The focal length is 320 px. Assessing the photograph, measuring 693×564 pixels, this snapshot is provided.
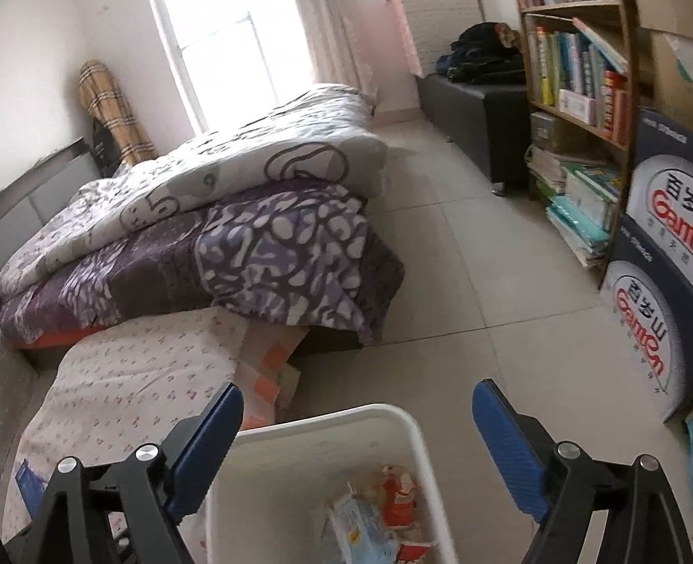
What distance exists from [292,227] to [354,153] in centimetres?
18.4

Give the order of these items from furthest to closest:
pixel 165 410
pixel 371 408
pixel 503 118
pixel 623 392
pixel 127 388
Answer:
pixel 503 118
pixel 623 392
pixel 127 388
pixel 165 410
pixel 371 408

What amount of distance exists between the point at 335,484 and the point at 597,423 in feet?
1.57

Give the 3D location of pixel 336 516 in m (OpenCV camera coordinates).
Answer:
(-0.016, 0.306, 0.338)

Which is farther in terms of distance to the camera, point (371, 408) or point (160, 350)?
point (160, 350)

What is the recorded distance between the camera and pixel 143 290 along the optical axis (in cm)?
54.2

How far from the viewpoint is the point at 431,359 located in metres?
0.63

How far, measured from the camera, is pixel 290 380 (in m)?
0.57

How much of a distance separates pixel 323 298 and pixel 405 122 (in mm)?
2110

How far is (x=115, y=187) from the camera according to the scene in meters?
1.49

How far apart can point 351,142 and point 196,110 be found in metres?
2.42

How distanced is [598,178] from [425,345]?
60.7 centimetres

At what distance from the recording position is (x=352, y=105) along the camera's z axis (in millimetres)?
1085

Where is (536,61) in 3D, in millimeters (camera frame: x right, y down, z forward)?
(543, -662, 646)

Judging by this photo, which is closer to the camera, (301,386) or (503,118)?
(301,386)

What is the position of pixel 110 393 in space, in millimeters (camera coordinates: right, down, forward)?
(-384, 171, 389)

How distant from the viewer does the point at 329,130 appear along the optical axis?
1.931 feet

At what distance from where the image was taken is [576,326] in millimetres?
574

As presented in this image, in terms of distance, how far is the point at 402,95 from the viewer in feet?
6.75

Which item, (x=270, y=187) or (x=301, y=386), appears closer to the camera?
(x=270, y=187)

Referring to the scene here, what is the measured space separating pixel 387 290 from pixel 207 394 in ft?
1.10

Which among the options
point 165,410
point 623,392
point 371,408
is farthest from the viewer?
point 623,392

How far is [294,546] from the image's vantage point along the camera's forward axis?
0.34 meters
